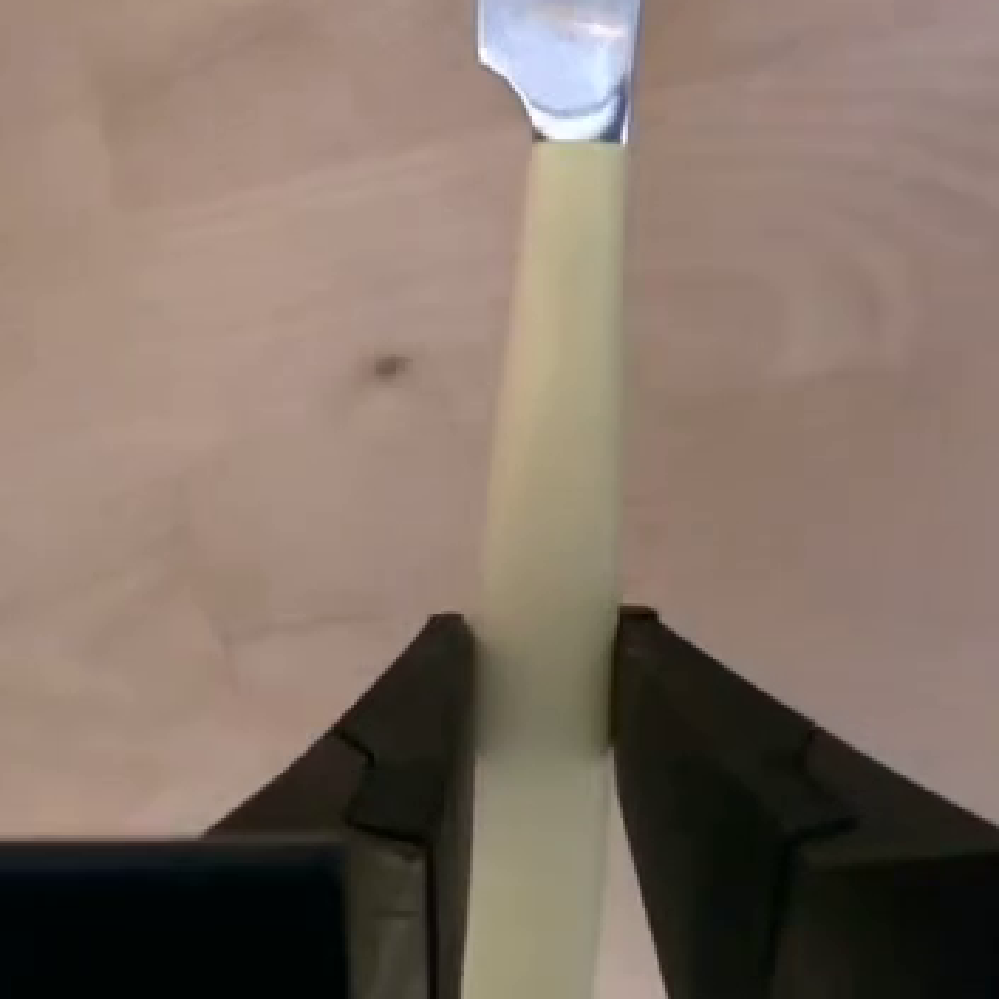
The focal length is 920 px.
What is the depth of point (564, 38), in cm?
9.7
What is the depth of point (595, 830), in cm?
10.6
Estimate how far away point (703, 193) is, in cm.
13.7
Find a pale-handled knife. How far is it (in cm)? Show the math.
Pixel: (558, 24)
Endpoints: (492, 488), (619, 490)
Size in pixels = sqrt((619 - 492)^2 + (490 - 488)^2) = 127 px
True size: about 1.4 cm
Depth = focal length * true size / size in pixels = 920 * 1.4 / 127 = 10.1 cm
